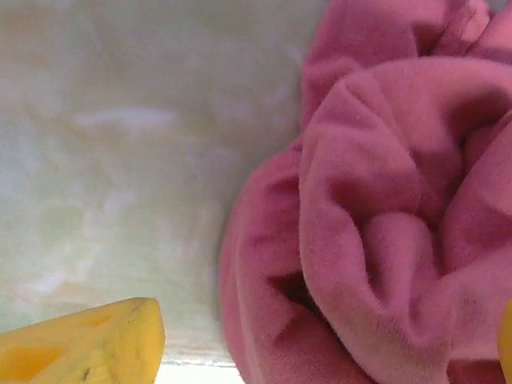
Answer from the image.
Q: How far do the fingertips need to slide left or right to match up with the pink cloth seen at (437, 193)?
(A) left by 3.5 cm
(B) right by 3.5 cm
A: (B) right by 3.5 cm
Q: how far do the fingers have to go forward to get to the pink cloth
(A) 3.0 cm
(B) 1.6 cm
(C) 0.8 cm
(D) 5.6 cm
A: (D) 5.6 cm
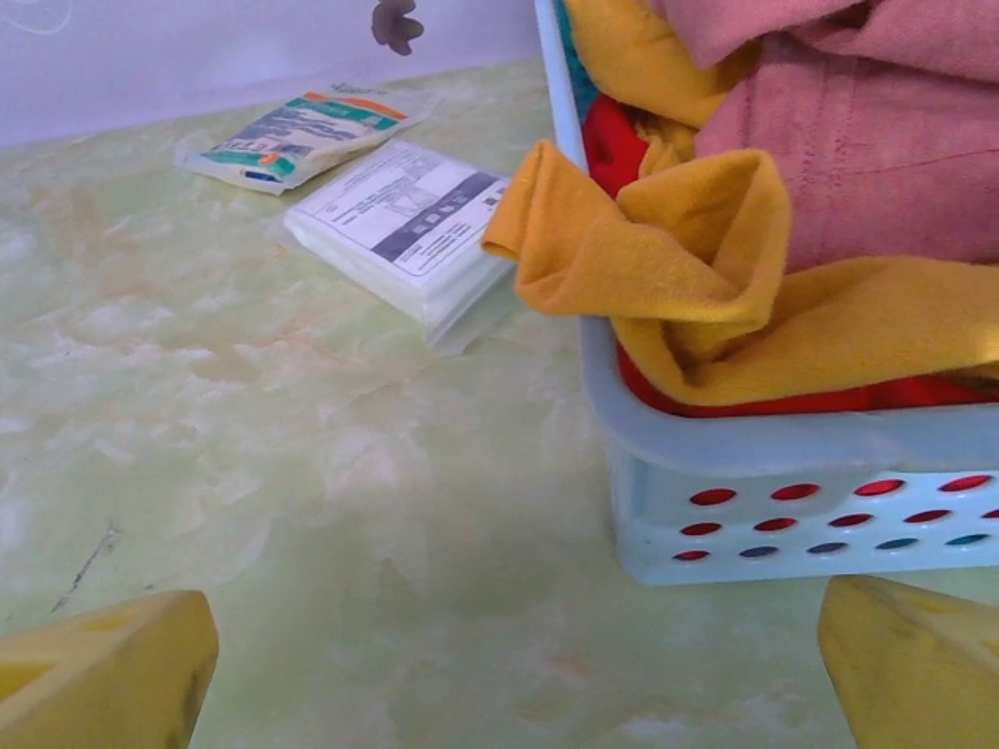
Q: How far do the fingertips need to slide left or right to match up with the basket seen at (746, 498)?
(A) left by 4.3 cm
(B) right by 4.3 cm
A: (B) right by 4.3 cm
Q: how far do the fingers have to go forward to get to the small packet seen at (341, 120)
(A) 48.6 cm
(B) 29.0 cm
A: (B) 29.0 cm
